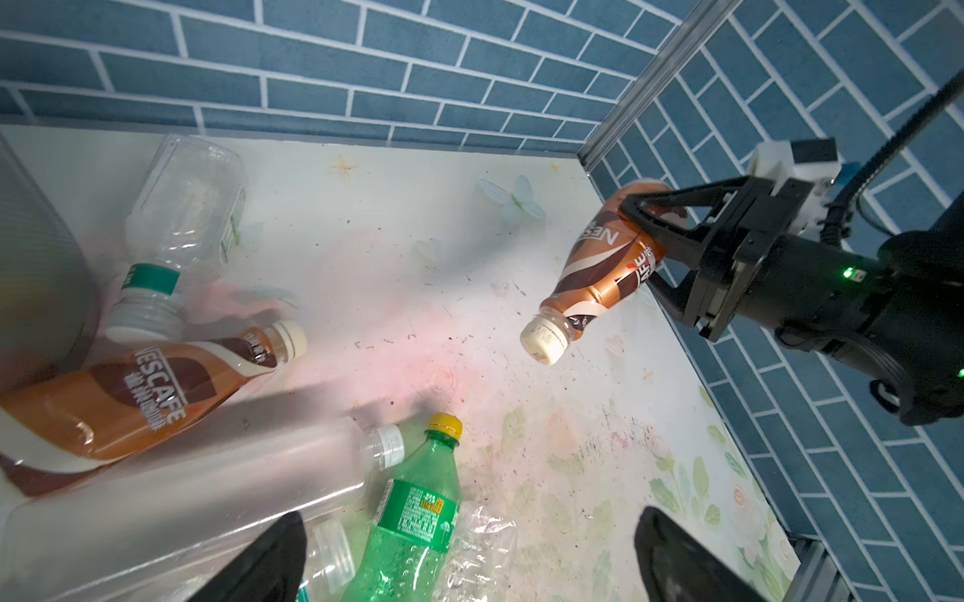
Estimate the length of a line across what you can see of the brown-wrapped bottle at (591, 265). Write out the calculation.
True size ~ 5.5 cm
Edge pixels: (571, 250), (630, 295)
Size in pixels = sqrt((630 - 571)**2 + (295 - 250)**2) = 74 px
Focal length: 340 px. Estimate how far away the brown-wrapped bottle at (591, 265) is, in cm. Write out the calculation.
Depth = focal length * true size / size in pixels = 340 * 5.5 / 74 = 25.3 cm
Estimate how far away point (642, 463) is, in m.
0.434
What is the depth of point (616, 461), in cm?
41.7
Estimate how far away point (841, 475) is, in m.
0.490
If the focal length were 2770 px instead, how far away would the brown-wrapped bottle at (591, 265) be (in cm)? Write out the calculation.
Depth = focal length * true size / size in pixels = 2770 * 5.5 / 74 = 205.9 cm
